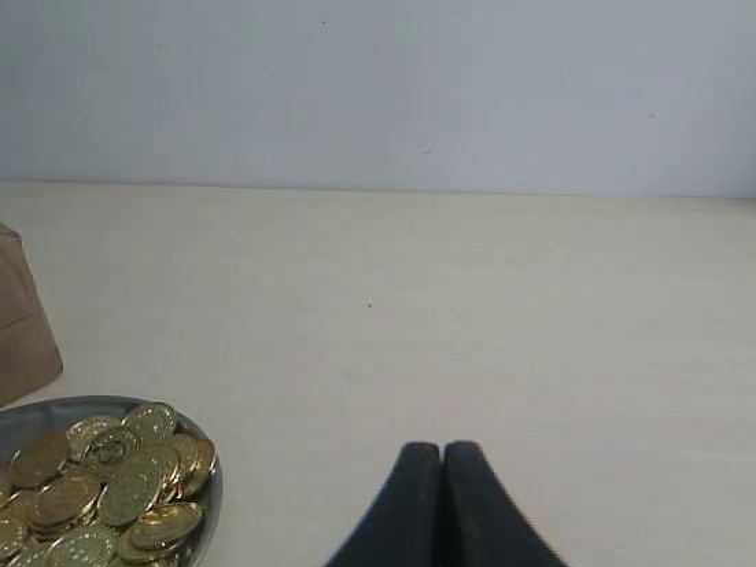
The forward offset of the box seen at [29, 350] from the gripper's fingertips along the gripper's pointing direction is 29.0 centimetres.
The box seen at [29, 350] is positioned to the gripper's left.
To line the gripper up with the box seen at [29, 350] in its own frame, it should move 25.2 centimetres to the left and 10.3 centimetres down.
